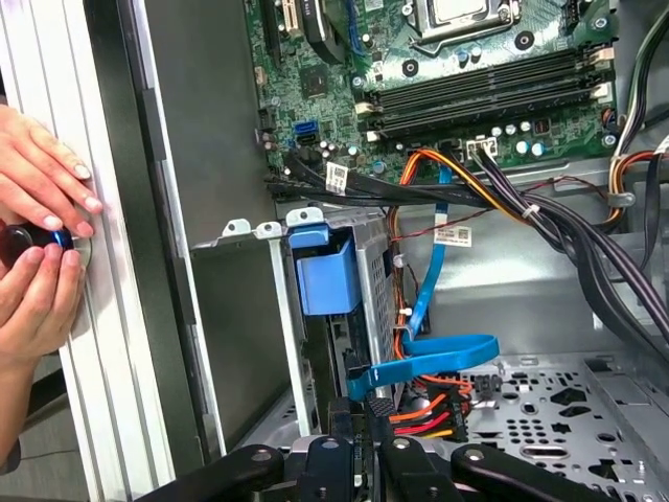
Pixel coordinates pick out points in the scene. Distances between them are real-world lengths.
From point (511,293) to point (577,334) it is 0.055 metres.
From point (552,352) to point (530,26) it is 0.233 metres.
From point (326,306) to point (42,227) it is 0.340 metres.
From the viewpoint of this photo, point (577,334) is 0.307 metres away.
